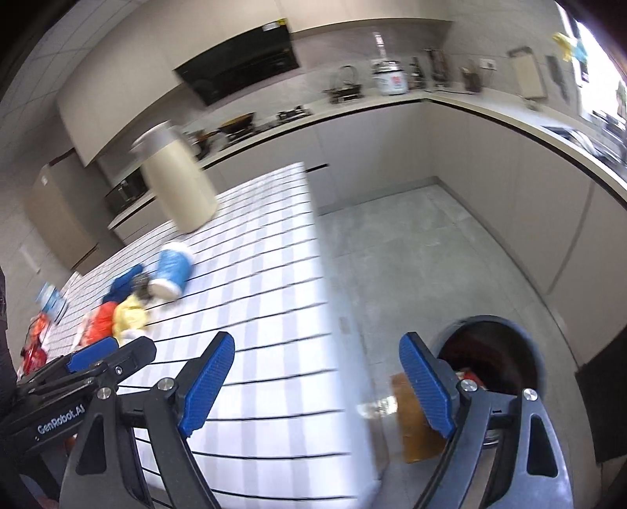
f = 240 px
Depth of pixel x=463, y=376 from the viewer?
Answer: 43.8 cm
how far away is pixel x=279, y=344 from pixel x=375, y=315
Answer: 104.4 cm
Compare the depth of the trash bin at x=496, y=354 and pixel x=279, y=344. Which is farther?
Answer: the trash bin at x=496, y=354
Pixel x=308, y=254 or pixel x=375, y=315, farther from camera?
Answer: pixel x=375, y=315
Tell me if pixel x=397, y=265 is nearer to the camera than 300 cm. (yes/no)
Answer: yes
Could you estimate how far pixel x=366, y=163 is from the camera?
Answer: 167.0 cm
